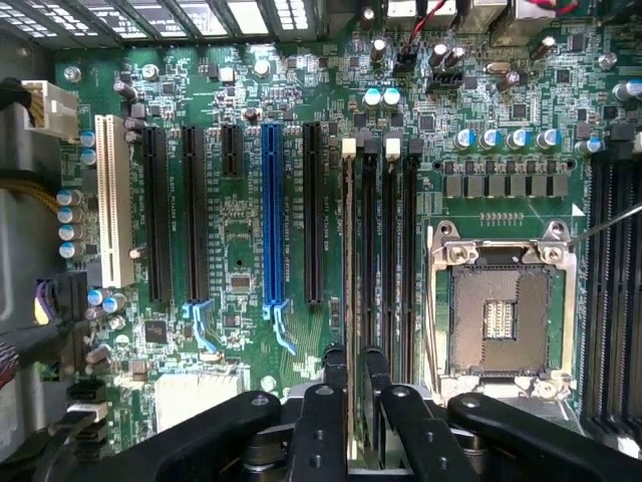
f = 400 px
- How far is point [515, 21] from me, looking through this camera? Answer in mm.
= 170
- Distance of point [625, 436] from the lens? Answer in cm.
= 19.3
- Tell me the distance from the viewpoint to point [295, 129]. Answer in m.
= 0.202
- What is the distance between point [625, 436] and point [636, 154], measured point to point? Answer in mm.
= 137
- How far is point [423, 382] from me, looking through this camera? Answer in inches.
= 8.1
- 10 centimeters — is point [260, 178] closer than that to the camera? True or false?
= False
